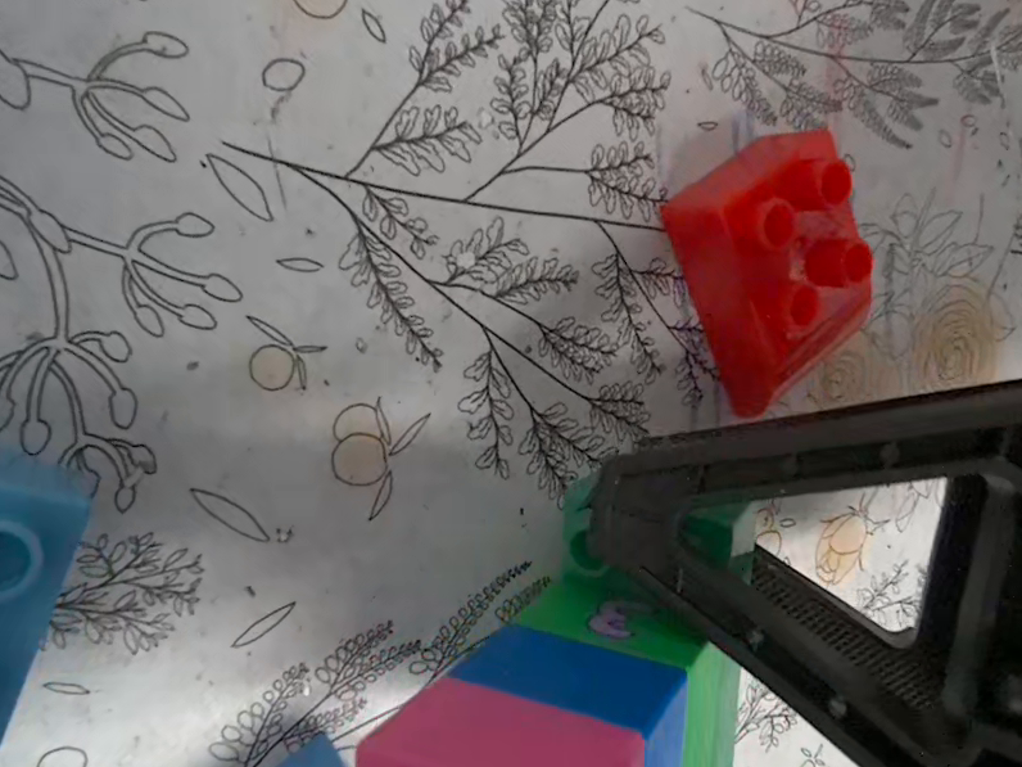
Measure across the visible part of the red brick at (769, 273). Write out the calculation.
Actual size ≈ 3.5 cm
Opposite edges: (692, 301), (863, 239)
Size in pixels = sqrt((863 - 692)^2 + (301 - 239)^2) = 182 px
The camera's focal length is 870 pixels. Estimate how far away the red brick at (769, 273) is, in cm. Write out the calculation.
Distance from the camera = focal length * actual size / size in pixels = 870 * 3.5 / 182 = 16.7 cm
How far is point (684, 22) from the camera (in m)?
0.169
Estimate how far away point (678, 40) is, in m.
0.168
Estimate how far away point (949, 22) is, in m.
0.210
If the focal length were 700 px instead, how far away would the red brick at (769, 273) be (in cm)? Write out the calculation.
Distance from the camera = focal length * actual size / size in pixels = 700 * 3.5 / 182 = 13.5 cm
